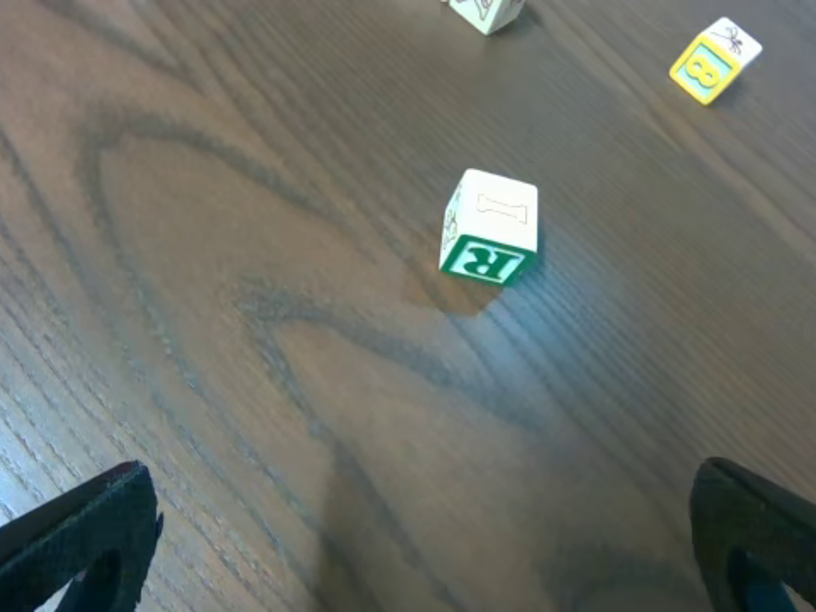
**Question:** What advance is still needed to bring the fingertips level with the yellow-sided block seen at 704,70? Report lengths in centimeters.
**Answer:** 26.2 cm

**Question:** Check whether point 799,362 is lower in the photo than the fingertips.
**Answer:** no

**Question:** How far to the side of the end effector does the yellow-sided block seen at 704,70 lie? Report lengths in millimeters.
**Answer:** right by 160 mm

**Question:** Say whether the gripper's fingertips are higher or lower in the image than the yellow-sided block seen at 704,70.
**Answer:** lower

